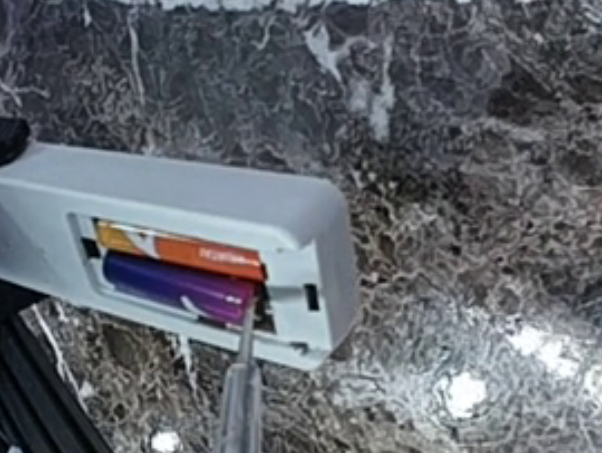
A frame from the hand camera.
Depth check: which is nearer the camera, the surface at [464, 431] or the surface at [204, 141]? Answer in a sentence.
The surface at [464, 431] is closest.
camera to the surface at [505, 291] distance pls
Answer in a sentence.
I'd say 17.7 centimeters.
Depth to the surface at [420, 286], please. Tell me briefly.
Looks like 19.6 centimeters.
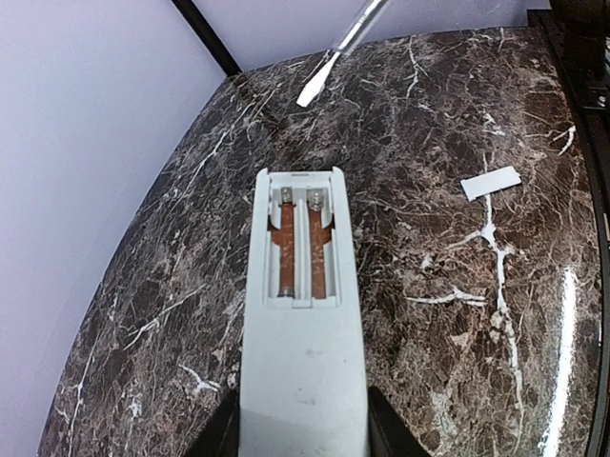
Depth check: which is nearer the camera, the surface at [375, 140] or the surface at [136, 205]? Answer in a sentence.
The surface at [375, 140] is closest.
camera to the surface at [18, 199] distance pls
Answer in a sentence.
I'd say 41.5 centimeters.
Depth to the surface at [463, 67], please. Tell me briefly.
Looks like 40.0 centimeters.
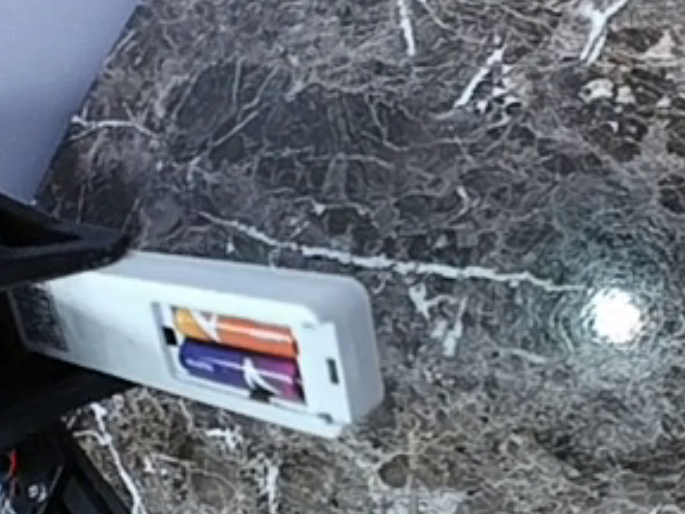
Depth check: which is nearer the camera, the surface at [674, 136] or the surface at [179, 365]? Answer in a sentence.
The surface at [179, 365] is closest.
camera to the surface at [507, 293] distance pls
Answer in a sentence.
I'd say 35.8 centimeters.
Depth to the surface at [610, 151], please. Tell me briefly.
Looks like 34.9 centimeters.
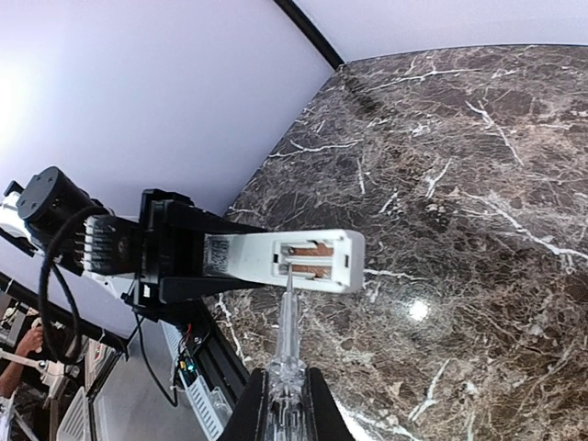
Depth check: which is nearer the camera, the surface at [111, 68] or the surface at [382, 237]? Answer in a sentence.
The surface at [382, 237] is closest.
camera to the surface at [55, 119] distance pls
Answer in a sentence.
I'd say 53.8 centimeters.
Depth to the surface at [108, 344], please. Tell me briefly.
Looks like 70.7 centimeters.
